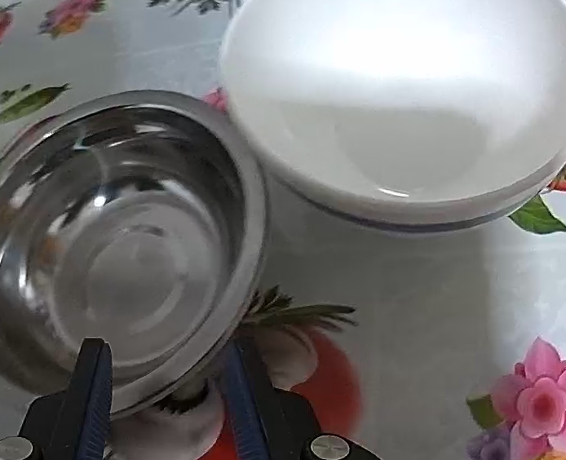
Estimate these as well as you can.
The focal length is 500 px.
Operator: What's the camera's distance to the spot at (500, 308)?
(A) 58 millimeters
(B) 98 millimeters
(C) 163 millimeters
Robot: (C)
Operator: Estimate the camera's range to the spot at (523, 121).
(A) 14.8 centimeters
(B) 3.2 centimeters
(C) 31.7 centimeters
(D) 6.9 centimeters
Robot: (A)
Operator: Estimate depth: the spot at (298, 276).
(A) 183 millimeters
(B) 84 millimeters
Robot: (A)
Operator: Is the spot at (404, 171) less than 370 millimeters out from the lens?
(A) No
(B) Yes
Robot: (B)
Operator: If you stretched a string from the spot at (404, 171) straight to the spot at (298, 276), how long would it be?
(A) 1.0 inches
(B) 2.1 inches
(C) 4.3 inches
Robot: (B)
